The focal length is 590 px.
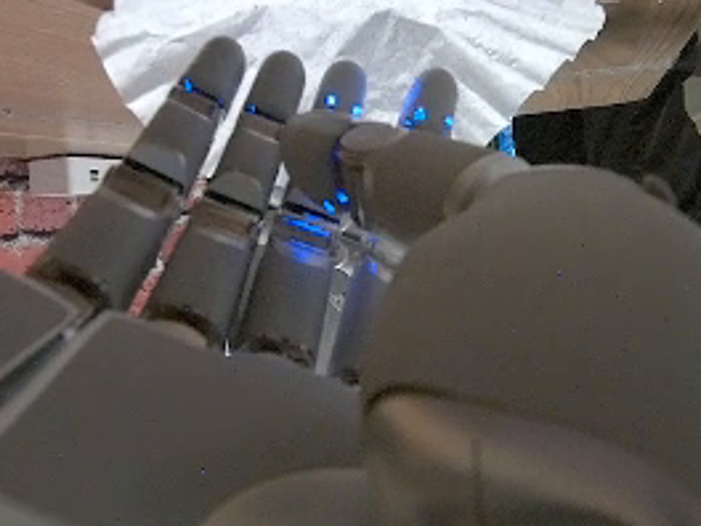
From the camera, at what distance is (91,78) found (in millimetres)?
338

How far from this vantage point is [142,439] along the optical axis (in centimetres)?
6.1

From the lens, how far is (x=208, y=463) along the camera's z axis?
6.2 centimetres

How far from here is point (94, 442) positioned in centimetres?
6.0

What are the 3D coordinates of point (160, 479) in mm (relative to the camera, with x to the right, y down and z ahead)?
(-19, 20, 59)

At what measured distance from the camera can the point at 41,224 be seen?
773mm

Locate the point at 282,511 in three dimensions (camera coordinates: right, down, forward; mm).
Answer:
(-7, 22, 59)

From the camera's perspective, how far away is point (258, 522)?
0.058m

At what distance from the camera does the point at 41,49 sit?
27.1 cm

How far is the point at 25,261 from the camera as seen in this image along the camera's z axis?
745 mm

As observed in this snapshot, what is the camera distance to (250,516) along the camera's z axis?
5.8cm
